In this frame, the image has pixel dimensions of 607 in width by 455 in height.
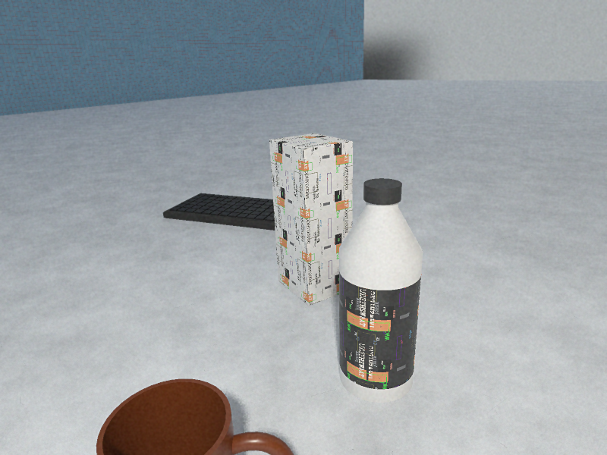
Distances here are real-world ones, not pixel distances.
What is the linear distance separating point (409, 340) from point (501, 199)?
0.630 meters

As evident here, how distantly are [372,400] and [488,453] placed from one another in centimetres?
9.7

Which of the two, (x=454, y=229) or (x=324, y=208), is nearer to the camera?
(x=324, y=208)

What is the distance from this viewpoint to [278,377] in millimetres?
408

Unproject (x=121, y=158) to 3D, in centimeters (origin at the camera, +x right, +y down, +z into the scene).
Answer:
(-60.5, -23.0, 140.3)

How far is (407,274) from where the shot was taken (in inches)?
13.04

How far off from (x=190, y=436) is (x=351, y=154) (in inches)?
13.03

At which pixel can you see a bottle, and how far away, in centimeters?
[378, 297], 33.5 centimeters

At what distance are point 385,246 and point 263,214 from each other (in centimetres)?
48.3

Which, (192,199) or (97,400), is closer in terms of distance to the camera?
(97,400)

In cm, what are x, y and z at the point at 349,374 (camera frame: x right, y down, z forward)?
(4.1, 13.2, 37.9)

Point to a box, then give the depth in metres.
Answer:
(311, 211), 0.482 metres

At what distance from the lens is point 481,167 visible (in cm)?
112.8

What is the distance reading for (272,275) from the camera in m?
0.602

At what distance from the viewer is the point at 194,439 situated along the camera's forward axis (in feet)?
0.941

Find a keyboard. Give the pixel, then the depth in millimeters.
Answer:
(225, 211), 816 millimeters

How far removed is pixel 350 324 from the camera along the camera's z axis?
1.178 ft

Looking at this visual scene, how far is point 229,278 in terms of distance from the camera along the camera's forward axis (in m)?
0.598

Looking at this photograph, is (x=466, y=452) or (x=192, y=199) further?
(x=192, y=199)

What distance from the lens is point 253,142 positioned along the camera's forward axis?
1592mm
